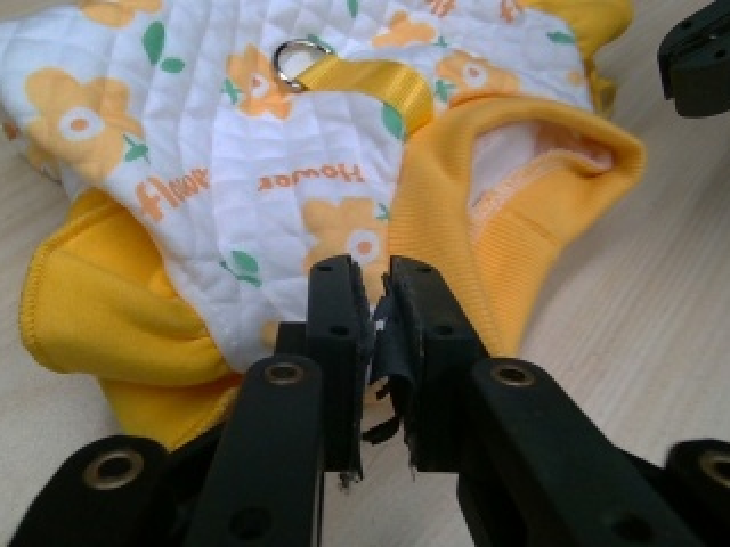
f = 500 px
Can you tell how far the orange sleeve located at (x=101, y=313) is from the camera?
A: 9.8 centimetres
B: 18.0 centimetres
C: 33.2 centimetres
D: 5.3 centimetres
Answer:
A
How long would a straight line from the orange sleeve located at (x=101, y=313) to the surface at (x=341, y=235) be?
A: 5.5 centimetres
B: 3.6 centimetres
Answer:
A
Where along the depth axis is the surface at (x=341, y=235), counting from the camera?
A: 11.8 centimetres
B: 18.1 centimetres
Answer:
A
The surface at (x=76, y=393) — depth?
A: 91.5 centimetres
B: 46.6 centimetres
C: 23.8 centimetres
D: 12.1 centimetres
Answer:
D
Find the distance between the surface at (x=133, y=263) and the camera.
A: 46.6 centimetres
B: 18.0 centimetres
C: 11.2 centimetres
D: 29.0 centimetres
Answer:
C
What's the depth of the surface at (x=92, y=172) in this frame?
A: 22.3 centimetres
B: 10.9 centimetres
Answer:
B
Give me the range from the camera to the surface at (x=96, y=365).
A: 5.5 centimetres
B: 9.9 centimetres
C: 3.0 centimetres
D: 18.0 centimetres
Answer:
B
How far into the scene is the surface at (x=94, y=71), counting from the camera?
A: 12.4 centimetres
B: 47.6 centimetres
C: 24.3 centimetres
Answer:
A
